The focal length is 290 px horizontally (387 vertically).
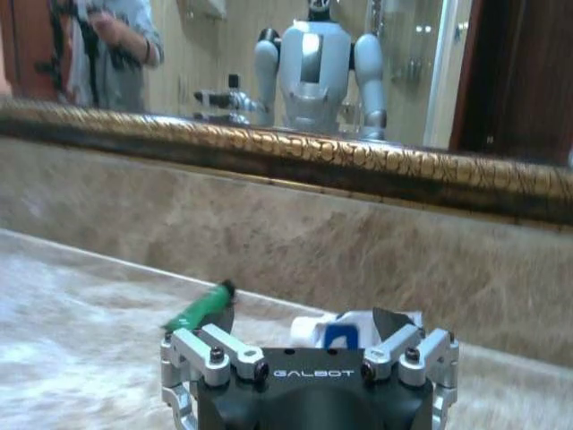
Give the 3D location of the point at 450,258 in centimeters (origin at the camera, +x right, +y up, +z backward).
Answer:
(19.9, -3.4, -36.0)

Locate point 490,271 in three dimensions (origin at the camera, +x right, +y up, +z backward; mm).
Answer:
(243, -46, -351)

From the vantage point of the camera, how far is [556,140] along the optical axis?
34.06 inches

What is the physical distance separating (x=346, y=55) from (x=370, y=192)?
0.883 meters

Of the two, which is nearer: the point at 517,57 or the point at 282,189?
the point at 282,189

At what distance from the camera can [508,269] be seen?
34.6 centimetres

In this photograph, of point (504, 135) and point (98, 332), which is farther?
point (504, 135)

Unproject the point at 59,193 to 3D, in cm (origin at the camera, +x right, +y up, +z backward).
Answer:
(-38.3, 3.6, -48.2)

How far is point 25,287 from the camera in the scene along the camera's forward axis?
382 mm

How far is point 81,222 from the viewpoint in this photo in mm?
481

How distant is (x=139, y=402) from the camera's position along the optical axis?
0.822 feet

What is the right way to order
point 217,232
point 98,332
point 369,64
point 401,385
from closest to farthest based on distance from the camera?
point 401,385
point 98,332
point 217,232
point 369,64

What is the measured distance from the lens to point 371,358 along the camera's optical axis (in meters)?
0.125

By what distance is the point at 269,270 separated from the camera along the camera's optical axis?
16.36 inches

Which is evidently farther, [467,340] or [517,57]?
[517,57]

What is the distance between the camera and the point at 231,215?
0.417 m

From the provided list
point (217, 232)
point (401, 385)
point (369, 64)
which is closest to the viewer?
point (401, 385)

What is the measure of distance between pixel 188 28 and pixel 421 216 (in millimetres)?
2565

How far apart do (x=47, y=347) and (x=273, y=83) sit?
1.133 metres

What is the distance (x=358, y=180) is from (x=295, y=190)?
82 millimetres

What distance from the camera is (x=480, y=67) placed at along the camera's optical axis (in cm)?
124.5

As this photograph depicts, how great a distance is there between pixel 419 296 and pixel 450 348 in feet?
0.781

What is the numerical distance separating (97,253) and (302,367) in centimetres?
47.9
